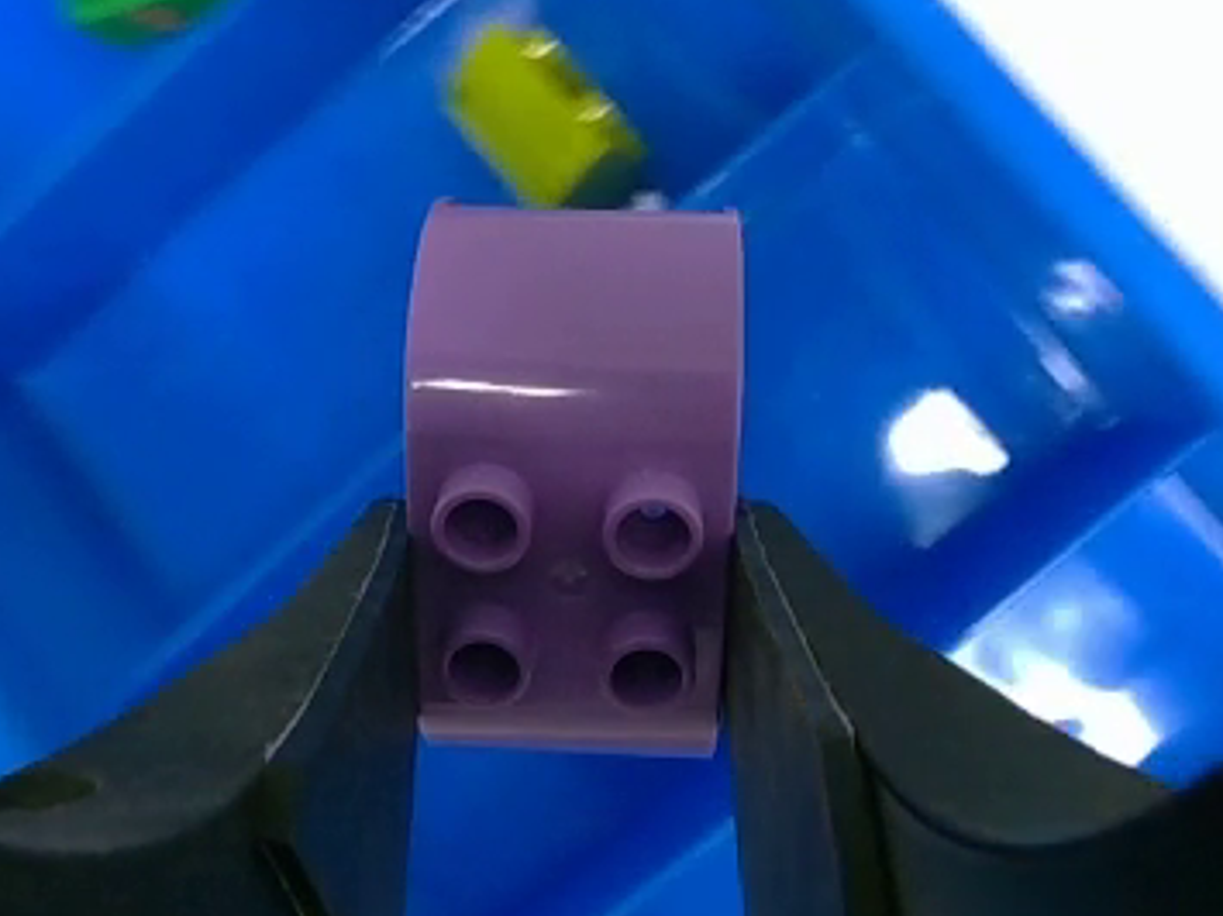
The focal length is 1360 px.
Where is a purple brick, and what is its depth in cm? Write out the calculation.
Pixel: (573, 476)
Edges: (560, 748), (580, 212)
Size in the image = √((580 - 560)² + (748 - 212)²) = 536 px
Real size ≈ 5.5 cm
Depth = focal length · real size / size in the image = 1360 · 5.5 / 536 = 14.0 cm
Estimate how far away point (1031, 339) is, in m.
0.271
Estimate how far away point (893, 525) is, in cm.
27.5
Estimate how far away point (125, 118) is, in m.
0.251
